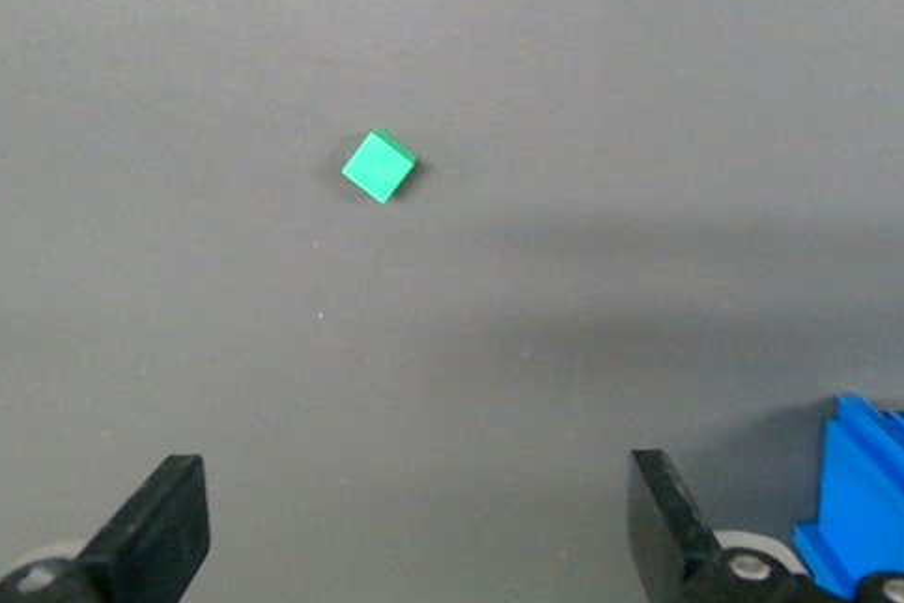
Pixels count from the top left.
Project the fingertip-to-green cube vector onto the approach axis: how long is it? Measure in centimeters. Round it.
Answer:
34 centimeters
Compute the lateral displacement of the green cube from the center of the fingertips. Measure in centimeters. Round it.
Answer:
Left: 5 centimeters
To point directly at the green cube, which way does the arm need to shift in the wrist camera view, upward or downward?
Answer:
Up
